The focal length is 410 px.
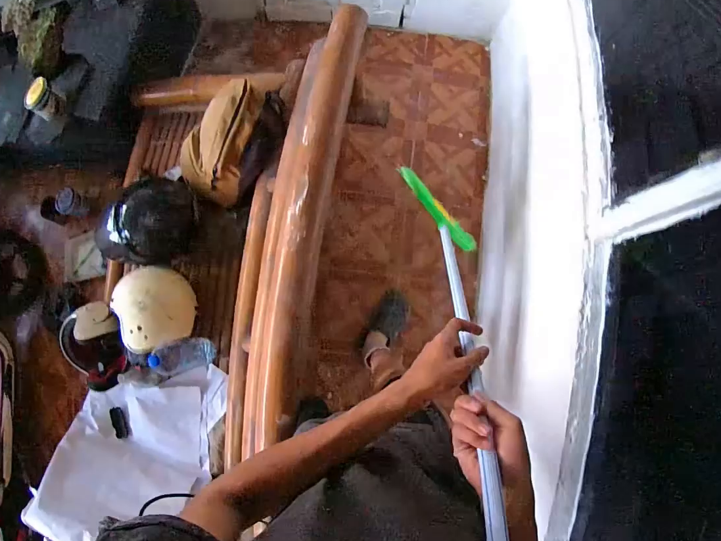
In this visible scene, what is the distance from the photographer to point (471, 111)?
60.73 inches

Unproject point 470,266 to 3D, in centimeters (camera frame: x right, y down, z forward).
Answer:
(40.9, -1.6, 147.6)

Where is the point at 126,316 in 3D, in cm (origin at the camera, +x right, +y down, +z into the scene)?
(-63.1, 11.3, 94.8)

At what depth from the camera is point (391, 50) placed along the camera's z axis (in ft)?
4.999

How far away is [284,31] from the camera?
1.504 m

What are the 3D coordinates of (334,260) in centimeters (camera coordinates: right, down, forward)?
(-8.8, -3.5, 138.5)

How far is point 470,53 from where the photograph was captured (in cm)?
156.2

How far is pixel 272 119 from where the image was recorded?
3.411ft

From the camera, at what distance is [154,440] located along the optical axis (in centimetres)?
109.3

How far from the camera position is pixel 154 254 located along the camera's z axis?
41.68 inches

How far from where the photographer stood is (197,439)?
1091 millimetres

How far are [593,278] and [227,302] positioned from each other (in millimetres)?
973

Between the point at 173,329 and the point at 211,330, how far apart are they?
0.608 feet

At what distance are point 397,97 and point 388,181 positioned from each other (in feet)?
1.212

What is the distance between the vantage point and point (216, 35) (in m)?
1.468

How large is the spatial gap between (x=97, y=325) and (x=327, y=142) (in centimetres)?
76.2
